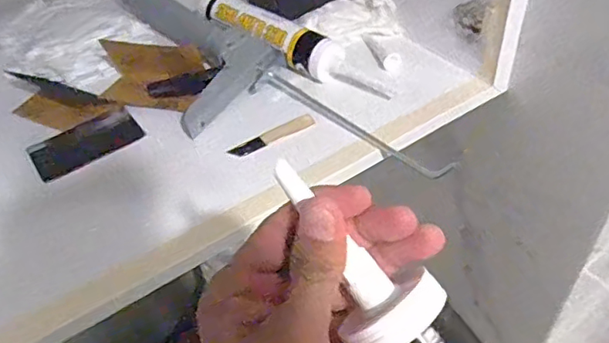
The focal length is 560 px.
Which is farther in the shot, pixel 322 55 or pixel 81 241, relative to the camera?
pixel 322 55

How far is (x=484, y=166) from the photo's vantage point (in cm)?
77.6

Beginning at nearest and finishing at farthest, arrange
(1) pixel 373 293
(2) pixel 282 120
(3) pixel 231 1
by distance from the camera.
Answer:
(1) pixel 373 293 < (2) pixel 282 120 < (3) pixel 231 1

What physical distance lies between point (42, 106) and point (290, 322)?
0.549 metres

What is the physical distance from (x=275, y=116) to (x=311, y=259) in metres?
0.404

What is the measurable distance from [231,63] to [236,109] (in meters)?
0.067

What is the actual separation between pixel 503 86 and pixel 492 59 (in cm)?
3.7

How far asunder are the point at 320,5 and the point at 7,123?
0.416 meters

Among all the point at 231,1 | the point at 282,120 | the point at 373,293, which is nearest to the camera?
the point at 373,293

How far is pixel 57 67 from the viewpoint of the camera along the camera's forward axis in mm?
710

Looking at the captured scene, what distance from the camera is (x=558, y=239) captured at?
2.364 ft

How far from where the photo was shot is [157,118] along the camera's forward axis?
25.08 inches

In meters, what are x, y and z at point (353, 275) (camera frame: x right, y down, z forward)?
(0.021, 0.045, 0.242)

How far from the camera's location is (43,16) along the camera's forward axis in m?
0.793

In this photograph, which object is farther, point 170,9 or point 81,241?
point 170,9

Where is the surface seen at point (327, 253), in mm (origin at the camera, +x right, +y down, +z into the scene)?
(10, 34, 232)

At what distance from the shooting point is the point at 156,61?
2.149 ft

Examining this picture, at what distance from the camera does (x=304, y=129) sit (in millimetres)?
616

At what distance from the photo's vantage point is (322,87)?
25.43 inches

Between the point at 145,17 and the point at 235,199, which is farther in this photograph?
the point at 145,17

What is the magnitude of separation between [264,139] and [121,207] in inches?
6.41

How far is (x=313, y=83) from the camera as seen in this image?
648 millimetres

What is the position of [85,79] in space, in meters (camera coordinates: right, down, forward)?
(-0.273, -0.114, 0.696)
